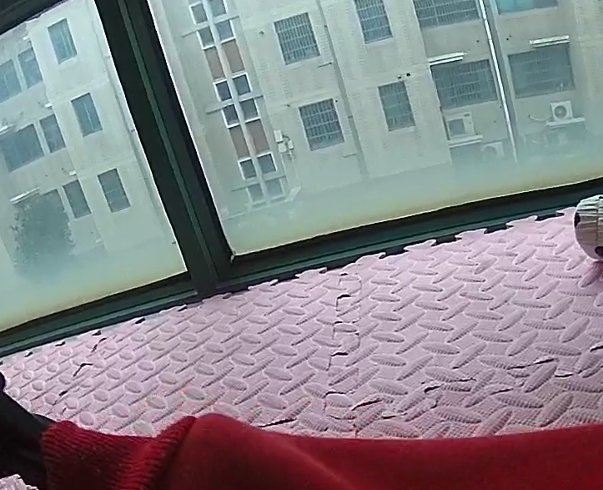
Compared with pixel column 81, row 366, is pixel column 602, row 327 closer to the camera?

Yes.

Length of the straight line joining pixel column 373, row 486 and pixel column 193, row 409?

0.287 meters.

Depth ordering question: pixel column 71, row 335 in front of pixel column 373, row 486 relative to the camera?

No.

Which is more close to camera, pixel column 465, row 112 or pixel column 193, row 409?

Pixel column 193, row 409.

